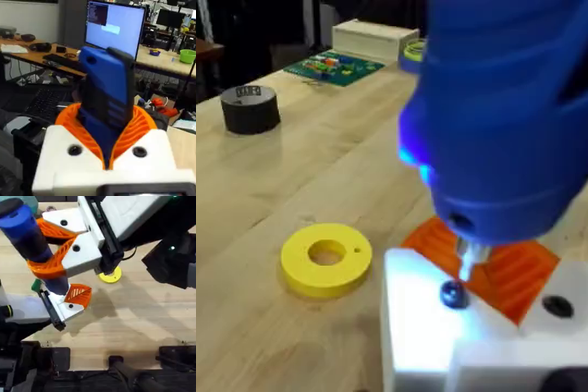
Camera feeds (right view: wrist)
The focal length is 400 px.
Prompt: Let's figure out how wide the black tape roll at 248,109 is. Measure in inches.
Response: 3.2 inches

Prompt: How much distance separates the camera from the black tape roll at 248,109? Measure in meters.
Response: 0.594 meters

